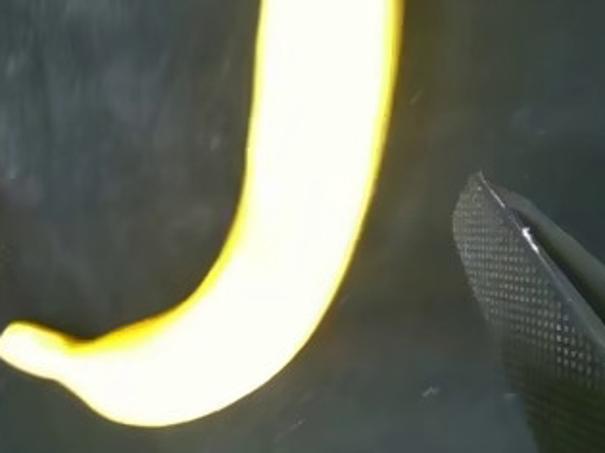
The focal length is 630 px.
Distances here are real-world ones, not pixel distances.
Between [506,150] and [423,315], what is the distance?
2.26 inches

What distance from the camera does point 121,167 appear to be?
0.618 feet

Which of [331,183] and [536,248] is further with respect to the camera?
[331,183]

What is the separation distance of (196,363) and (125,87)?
87mm

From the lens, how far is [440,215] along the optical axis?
0.20 m

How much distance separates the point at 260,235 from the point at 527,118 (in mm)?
81

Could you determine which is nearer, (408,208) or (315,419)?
(408,208)

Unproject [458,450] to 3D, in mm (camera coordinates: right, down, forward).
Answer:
(53, 78, 232)

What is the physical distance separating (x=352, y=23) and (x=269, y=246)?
63 millimetres

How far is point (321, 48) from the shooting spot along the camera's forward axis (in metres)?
0.16

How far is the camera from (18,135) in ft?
0.60

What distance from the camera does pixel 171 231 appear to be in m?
0.20

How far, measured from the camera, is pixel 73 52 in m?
0.17

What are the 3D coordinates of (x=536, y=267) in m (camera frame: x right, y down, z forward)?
(0.036, 0.006, 0.106)

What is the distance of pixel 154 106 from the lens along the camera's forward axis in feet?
0.60

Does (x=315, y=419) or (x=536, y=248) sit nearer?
(x=536, y=248)

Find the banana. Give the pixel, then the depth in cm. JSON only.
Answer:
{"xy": [287, 189], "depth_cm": 17.2}

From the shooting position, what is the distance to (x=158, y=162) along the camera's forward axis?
7.41 inches
